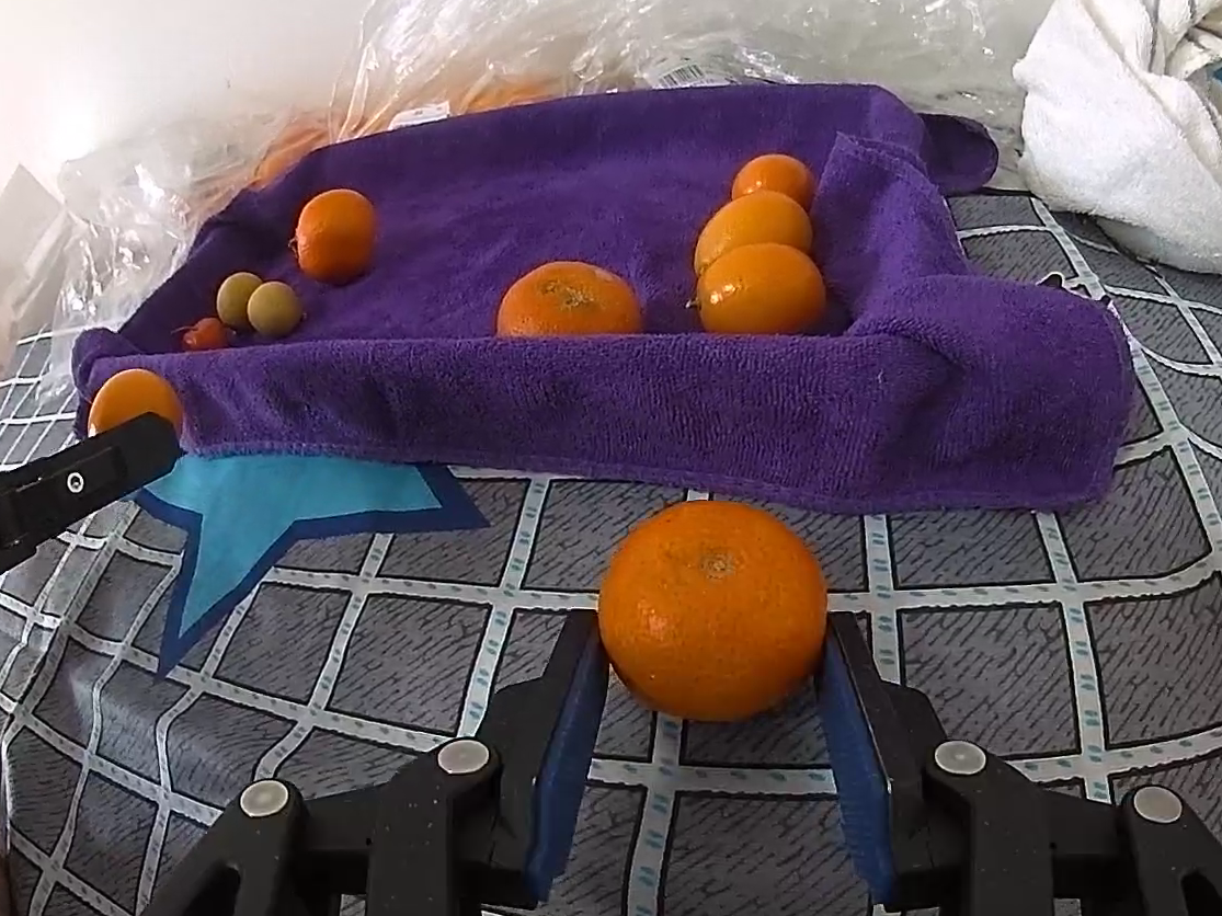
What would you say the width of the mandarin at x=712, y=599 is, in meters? Approximately 0.038 m.
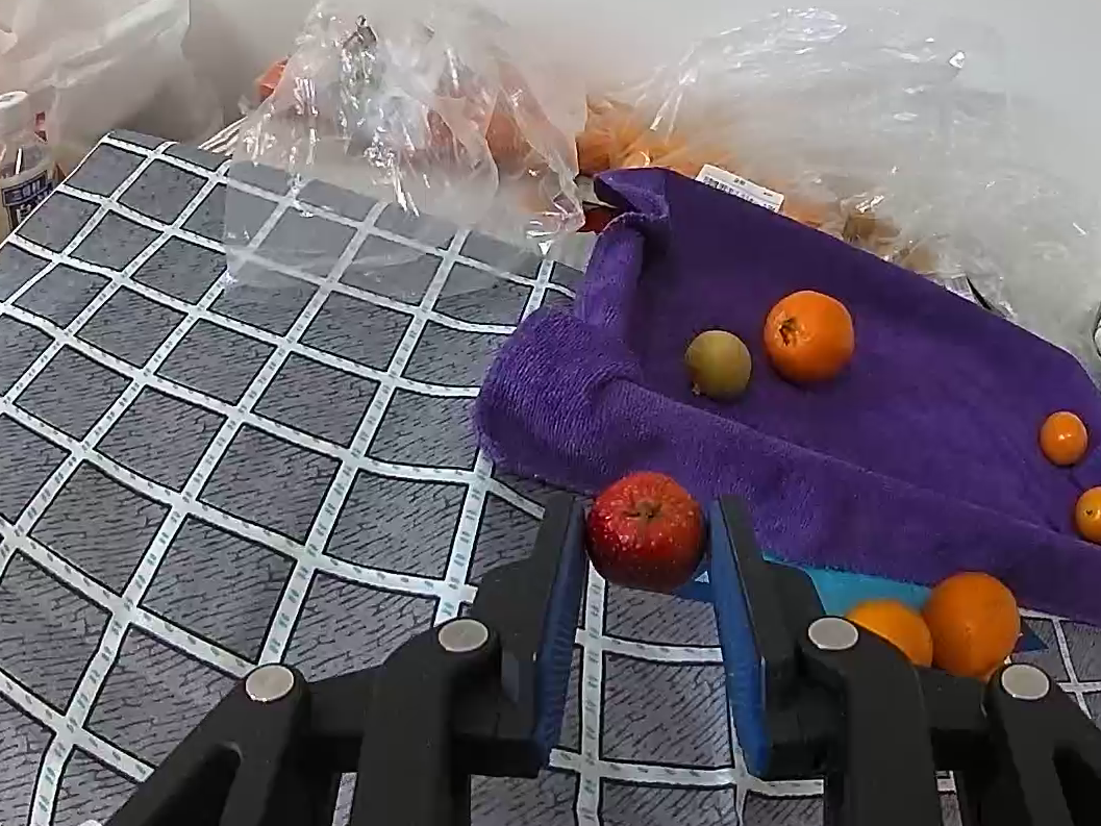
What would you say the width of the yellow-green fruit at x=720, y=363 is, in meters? Approximately 0.027 m.
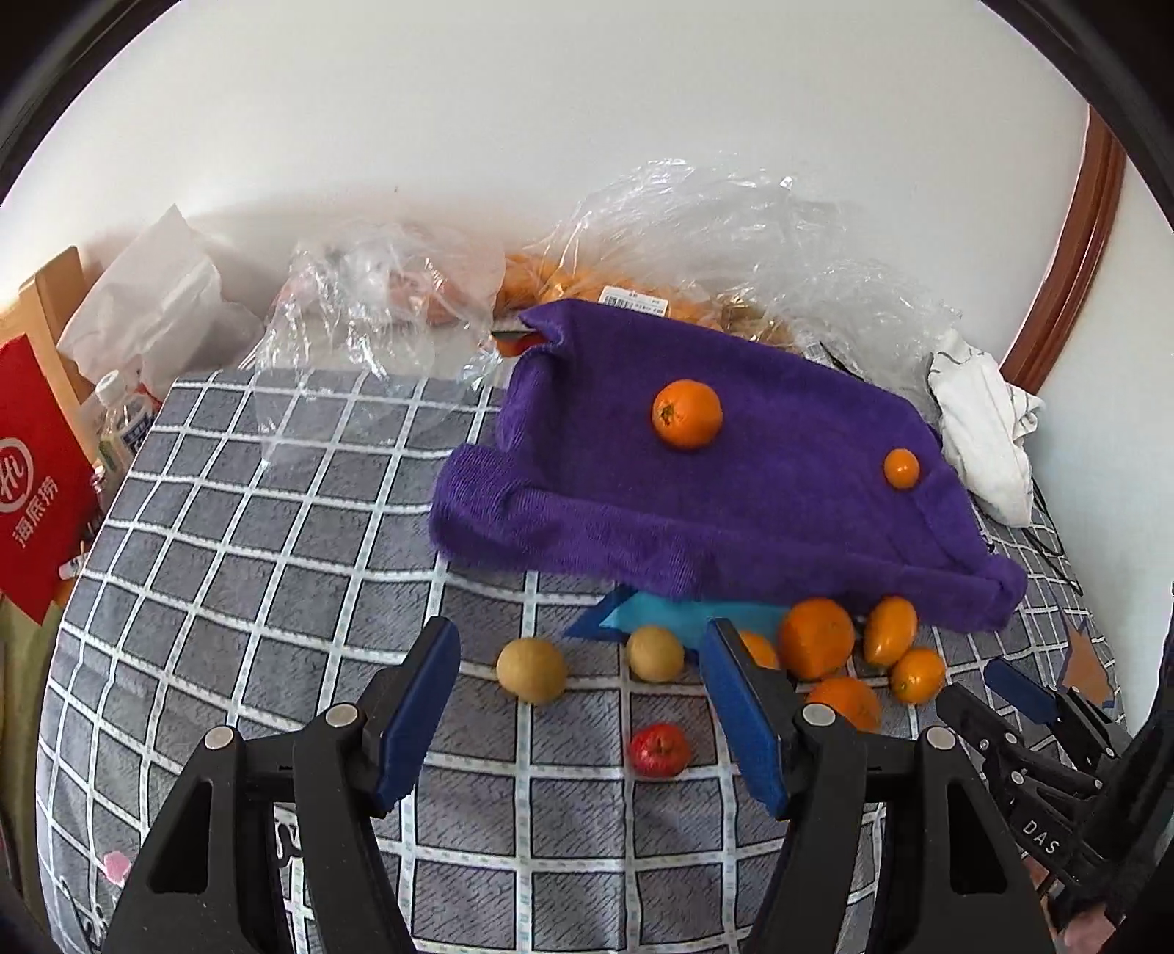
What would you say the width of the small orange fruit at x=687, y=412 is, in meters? Approximately 0.041 m.
